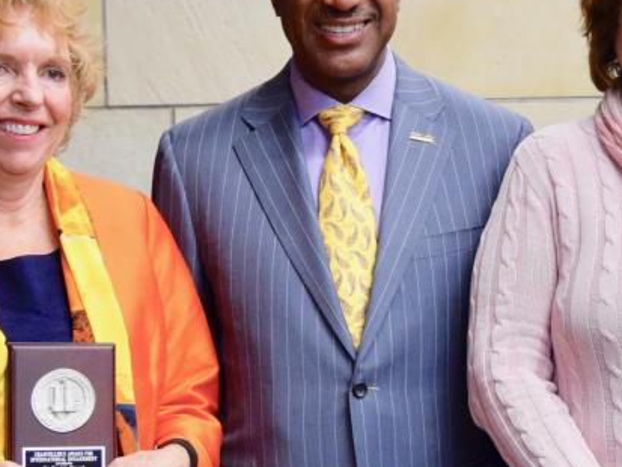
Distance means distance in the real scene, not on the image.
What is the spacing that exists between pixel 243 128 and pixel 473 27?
197 cm

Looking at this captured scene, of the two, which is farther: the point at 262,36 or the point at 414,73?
the point at 262,36

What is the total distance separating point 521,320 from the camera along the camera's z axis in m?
2.36

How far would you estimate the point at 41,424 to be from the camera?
7.29 ft

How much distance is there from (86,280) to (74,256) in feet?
0.15

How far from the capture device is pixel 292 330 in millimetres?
2516

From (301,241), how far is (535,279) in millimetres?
403

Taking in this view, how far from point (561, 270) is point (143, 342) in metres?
0.67

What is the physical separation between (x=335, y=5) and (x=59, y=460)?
0.90 m

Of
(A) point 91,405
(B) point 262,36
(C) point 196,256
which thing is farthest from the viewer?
(B) point 262,36

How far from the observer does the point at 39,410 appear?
7.28ft

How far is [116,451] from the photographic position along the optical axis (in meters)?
2.35

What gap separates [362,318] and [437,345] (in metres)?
0.13

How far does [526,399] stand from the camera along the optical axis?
2296mm

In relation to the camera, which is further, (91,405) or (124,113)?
(124,113)

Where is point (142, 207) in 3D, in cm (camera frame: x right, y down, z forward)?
(-28, -4, 252)

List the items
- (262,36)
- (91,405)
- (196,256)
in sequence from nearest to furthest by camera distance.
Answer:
(91,405), (196,256), (262,36)

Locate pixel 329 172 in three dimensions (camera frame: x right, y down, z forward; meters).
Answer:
(0.03, -0.10, 2.60)

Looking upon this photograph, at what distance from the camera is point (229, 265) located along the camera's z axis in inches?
101

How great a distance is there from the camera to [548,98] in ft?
14.9

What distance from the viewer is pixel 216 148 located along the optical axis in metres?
2.66

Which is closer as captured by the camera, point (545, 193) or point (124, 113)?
point (545, 193)

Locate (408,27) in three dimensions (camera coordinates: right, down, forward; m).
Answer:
(0.29, -0.61, 4.50)
